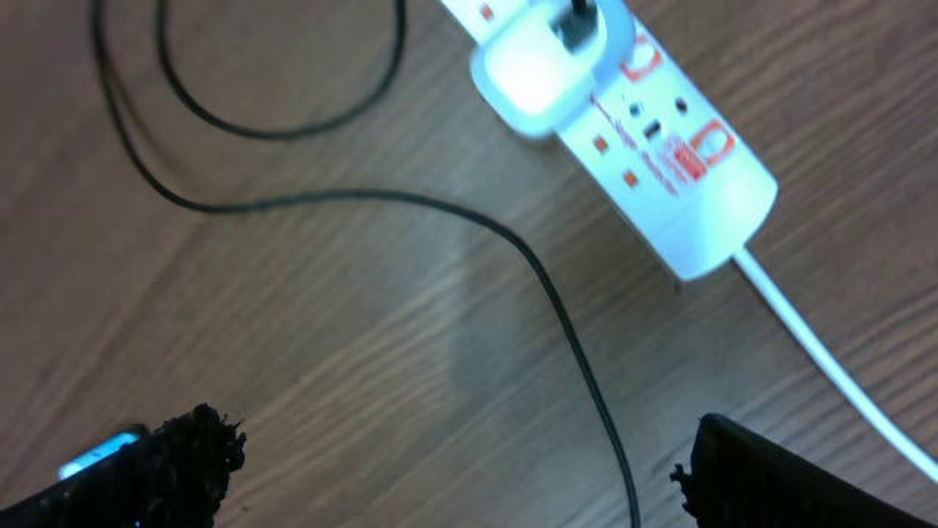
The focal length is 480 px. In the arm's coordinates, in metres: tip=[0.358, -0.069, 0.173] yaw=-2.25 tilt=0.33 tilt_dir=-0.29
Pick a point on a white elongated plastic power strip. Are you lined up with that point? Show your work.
White elongated plastic power strip: at (652, 169)
Spot straight below the gripper: (507, 283)
Offset right in the image ≈ 0.070 m
Offset up in the image ≈ 0.063 m
Image right, in the arm's axes = (cos(yaw), sin(yaw)) = (cos(-2.25), sin(-2.25)) = (-0.628, -0.778)
Image up, in the arm's axes = (-sin(yaw), cos(yaw)) = (0.778, -0.628)
Move = offset right · image right + offset up · image up = 0.070 · (-0.628, -0.778) + 0.063 · (0.778, -0.628) = (0.005, -0.094) m
Target = tip + move = (0.358, -0.069) + (0.005, -0.094) = (0.363, -0.163) m
Distance to move = √(0.005² + (-0.094)²) = 0.094 m
Lined up (within 0.02 m)? 0.094 ≥ 0.02, so no
